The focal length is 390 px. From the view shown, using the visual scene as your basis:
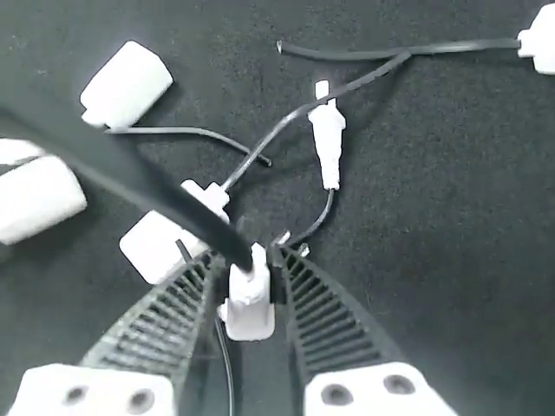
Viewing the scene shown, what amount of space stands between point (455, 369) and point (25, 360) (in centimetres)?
20.8

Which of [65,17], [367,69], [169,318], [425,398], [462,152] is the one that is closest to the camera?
[425,398]

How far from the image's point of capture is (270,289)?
12.1cm

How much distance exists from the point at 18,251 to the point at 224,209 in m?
0.126

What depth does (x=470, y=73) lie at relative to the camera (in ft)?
0.663

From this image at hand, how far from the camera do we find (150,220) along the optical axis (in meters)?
0.194

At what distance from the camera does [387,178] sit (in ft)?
0.634

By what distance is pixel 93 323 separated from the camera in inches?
8.00

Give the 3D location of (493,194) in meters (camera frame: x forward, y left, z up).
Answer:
(0.179, -0.100, 0.003)

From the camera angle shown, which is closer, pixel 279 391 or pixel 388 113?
pixel 279 391

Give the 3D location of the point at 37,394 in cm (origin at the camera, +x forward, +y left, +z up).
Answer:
(7.2, 4.3, -3.5)

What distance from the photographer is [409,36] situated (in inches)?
8.58

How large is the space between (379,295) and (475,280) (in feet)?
0.133

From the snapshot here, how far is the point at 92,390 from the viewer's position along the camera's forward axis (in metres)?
0.073

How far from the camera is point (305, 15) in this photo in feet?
0.788

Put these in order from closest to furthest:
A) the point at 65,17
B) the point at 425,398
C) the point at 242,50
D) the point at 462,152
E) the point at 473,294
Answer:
the point at 425,398 → the point at 473,294 → the point at 462,152 → the point at 242,50 → the point at 65,17

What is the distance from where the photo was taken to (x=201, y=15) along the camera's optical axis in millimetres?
261

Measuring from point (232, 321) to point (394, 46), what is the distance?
0.176 m

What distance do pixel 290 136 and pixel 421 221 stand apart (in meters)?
0.080

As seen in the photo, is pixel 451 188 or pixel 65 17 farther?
pixel 65 17

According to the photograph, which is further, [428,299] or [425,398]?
[428,299]

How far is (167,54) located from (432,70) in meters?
0.161

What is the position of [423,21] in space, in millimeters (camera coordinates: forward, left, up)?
(219, -84, 100)
